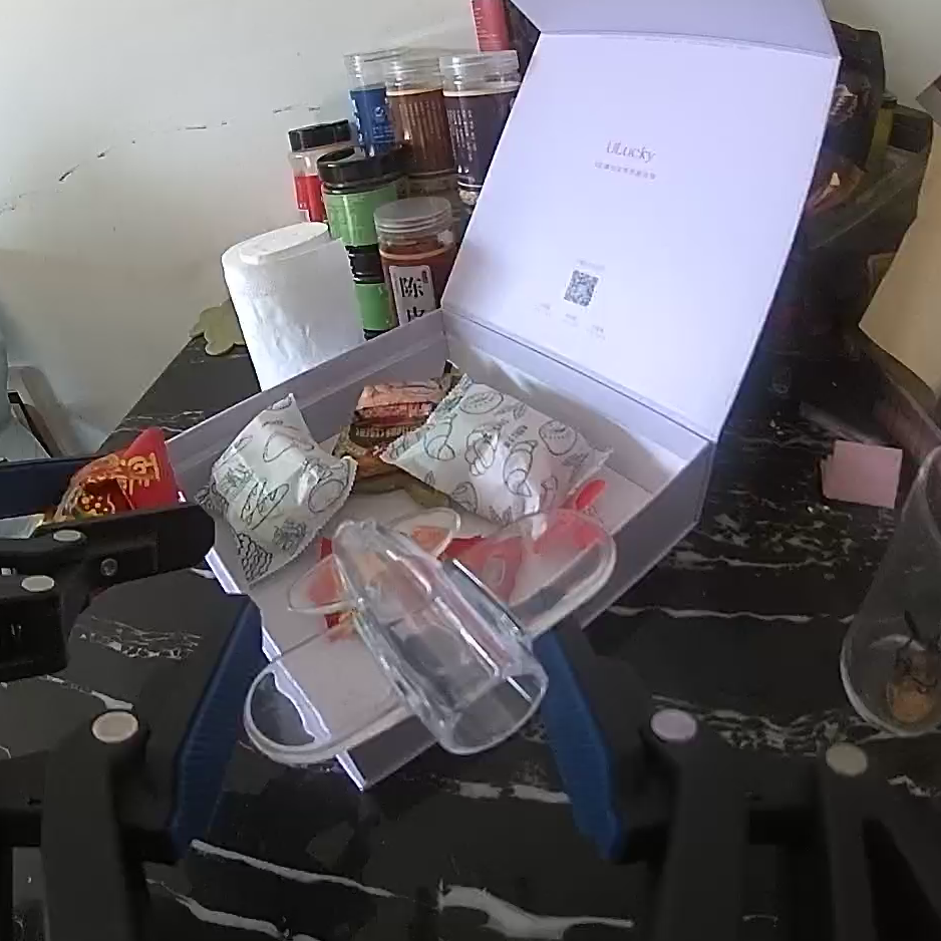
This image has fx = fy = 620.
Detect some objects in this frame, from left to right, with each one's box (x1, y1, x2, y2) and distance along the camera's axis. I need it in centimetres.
1. white patterned snack packet: [197, 395, 355, 585]; 32.0 cm
2. white tissue roll: [222, 222, 364, 389]; 38.1 cm
3. plastic spice jar: [288, 120, 353, 222]; 52.3 cm
4. plastic spice jar: [318, 146, 407, 249]; 45.5 cm
5. plastic spice jar: [345, 48, 400, 151]; 47.1 cm
6. plastic spice jar: [354, 281, 397, 338]; 51.7 cm
7. plastic spice jar: [375, 197, 457, 324]; 43.1 cm
8. white patterned snack packet: [381, 376, 609, 524]; 31.0 cm
9. plastic spice jar: [385, 53, 454, 175]; 43.9 cm
10. plastic spice jar: [442, 50, 520, 188]; 38.5 cm
11. pink sticky note: [821, 439, 903, 509]; 29.1 cm

